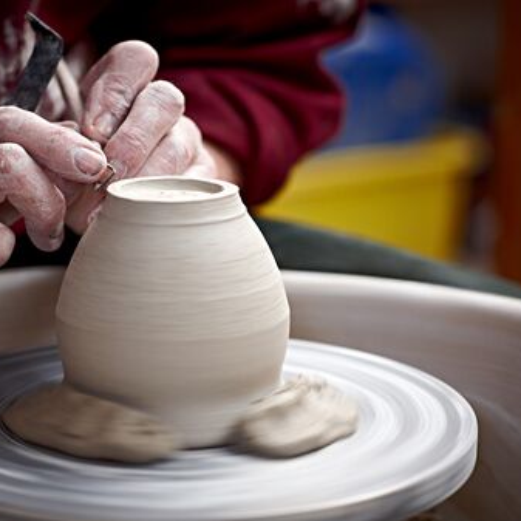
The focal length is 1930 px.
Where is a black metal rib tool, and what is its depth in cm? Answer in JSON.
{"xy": [19, 99], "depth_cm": 100.6}
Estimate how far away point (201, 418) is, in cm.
94.7
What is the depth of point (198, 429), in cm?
94.7
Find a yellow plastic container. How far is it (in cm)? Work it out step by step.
Pixel: (388, 192)
Edge pixels: (258, 207), (469, 184)
Apparent size = sqrt((469 - 258)**2 + (207 - 184)**2) = 212 px
Physical size ~ 24.6 cm
Depth = focal length * physical size / apparent size = 1930 * 24.6 / 212 = 224.0 cm
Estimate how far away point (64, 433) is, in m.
0.937
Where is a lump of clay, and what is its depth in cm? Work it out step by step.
Pixel: (88, 425)
Edge pixels: (8, 408), (177, 446)
Apparent size = sqrt((177 - 8)**2 + (446 - 408)**2) = 173 px
Physical size ~ 8.4 cm
Depth = focal length * physical size / apparent size = 1930 * 8.4 / 173 = 93.7 cm
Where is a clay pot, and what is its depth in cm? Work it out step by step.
Pixel: (175, 305)
Edge pixels: (147, 178), (206, 444)
Apparent size = sqrt((206 - 147)**2 + (444 - 178)**2) = 272 px
Physical size ~ 13.3 cm
Depth = focal length * physical size / apparent size = 1930 * 13.3 / 272 = 94.4 cm
